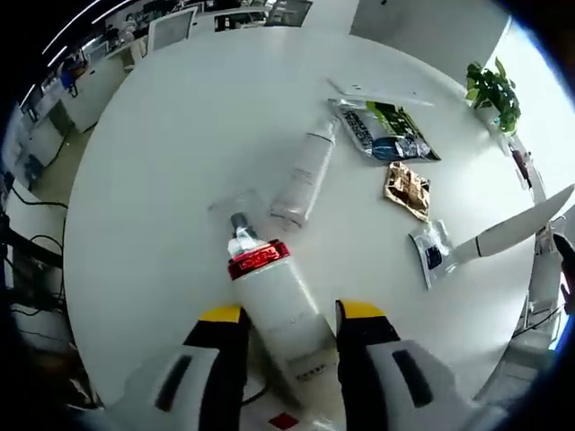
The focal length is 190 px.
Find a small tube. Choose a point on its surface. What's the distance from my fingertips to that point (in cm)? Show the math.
Where the fingertips would meet: at (287, 288), depth ≈ 12.4 cm
Small tube: at (292, 206), depth ≈ 13.0 cm
Forward = object depth − fingertip depth = 13.0 − 12.4 = 0.6 cm
Right of the fingertips ≈ 0.3 cm
Down from the fingertips ≈ -5.7 cm
Distance = √(forward² + right² + down²) = √(0.6² + 0.3² + (-5.7)²) = 5.7 cm
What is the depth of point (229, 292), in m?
0.12
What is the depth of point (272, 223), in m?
0.15
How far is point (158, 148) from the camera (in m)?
0.17
